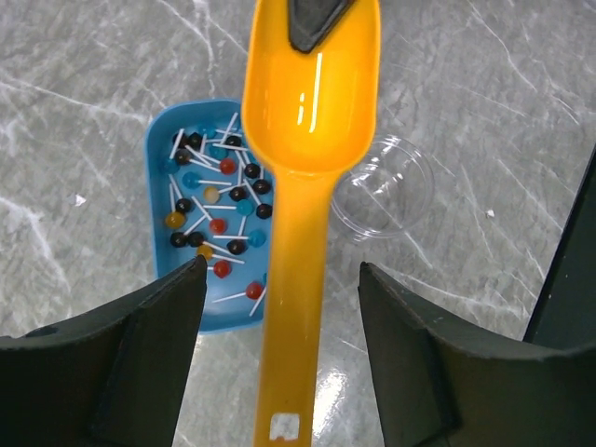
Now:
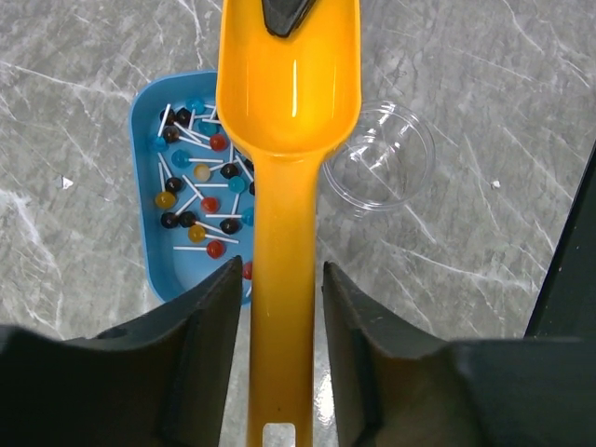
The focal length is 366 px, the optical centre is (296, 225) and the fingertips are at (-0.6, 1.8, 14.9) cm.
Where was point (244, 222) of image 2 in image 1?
[250, 243]
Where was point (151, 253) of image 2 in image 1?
[161, 271]
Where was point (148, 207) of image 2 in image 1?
[159, 226]
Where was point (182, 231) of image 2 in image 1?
[190, 250]
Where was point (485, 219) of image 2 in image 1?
[480, 246]
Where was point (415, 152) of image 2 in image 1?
[415, 181]
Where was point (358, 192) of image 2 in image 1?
[359, 217]
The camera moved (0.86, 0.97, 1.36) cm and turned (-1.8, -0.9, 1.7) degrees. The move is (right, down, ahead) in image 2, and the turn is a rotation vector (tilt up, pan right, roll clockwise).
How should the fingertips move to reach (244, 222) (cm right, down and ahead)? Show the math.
Same point in image 1: (250, 243)
Lens distortion: small
Corrected for the turn = (250, 243) rotated by (1.8, 0.9, -1.7) degrees = (256, 233)
Parallax in x = 256 − 244 = 12 px
Pixels from centre = 256 − 296 = -40 px
Depth = (focal length × move right − pixels from centre × move ahead) ÷ parallax = (366 × 0.86 − (-40) × 1.36) ÷ 12 = (314.76 − (-54.4)) ÷ 12 = 369.16 ÷ 12 = 30.8 cm
Right of the camera = (x − centre x) × depth ÷ focal length = (244 − 296) × 30.8 ÷ 366 = -4.4 cm
Down from the camera = (y − centre y) × depth ÷ focal length = (222 − 225) × 30.8 ÷ 366 = -0.3 cm
Offset = (right, down, depth) − fingertips = (-4.4, -0.3, 30.8) − (-0.6, 1.8, 14.9) = (-3.8, -2.1, 15.9) cm
If I closed now, would that point be between the fingertips? no
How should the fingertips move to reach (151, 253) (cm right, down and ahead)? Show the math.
Same point in image 1: (161, 271)
Lens distortion: small
Corrected for the turn = (161, 271) rotated by (1.8, 0.9, -1.7) degrees = (169, 263)
Parallax in x = 169 − 151 = 18 px
Pixels from centre = 169 − 296 = -127 px
Depth = (focal length × move right − pixels from centre × move ahead) ÷ parallax = (366 × 0.86 − (-127) × 1.36) ÷ 18 = (314.76 − (-172.72)) ÷ 18 = 487.48 ÷ 18 = 27.1 cm
Right of the camera = (x − centre x) × depth ÷ focal length = (151 − 296) × 27.1 ÷ 366 = -10.7 cm
Down from the camera = (y − centre y) × depth ÷ focal length = (253 − 225) × 27.1 ÷ 366 = 2.1 cm
Offset = (right, down, depth) − fingertips = (-10.7, 2.1, 27.1) − (-0.6, 1.8, 14.9) = (-10.1, 0.3, 12.2) cm
If I closed now, would that point be between the fingertips? no
